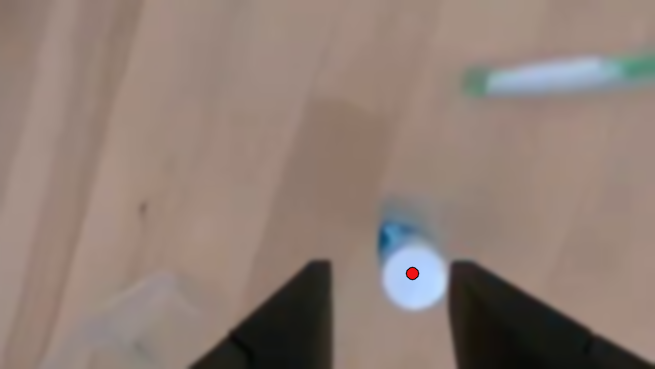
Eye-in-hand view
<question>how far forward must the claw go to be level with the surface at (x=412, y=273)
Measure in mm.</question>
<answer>84mm</answer>
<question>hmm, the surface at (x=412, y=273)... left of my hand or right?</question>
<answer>right</answer>
